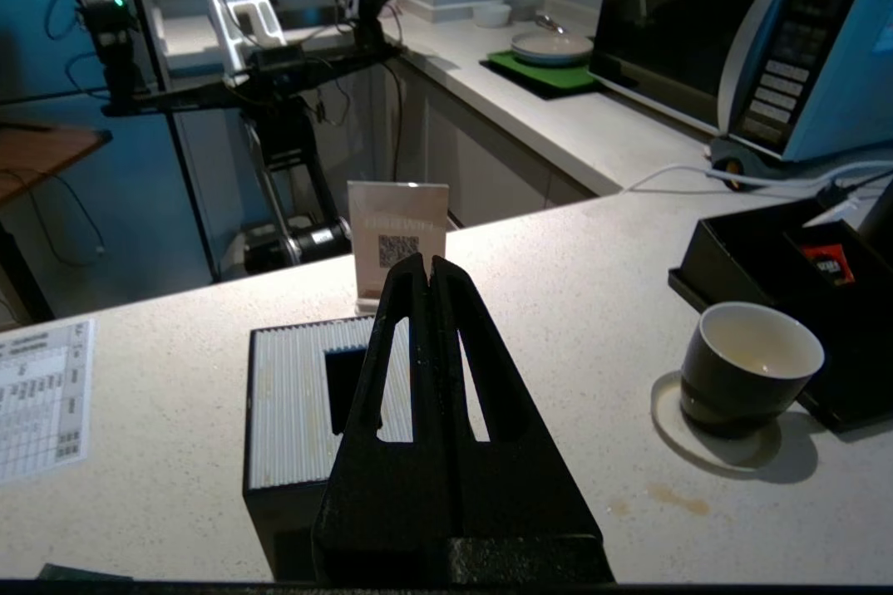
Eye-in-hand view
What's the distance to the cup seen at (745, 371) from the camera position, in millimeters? 416
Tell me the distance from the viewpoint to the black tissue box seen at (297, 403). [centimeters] 33.6
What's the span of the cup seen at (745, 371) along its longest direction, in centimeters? 11.9
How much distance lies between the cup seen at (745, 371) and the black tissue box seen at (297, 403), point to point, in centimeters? 34.3
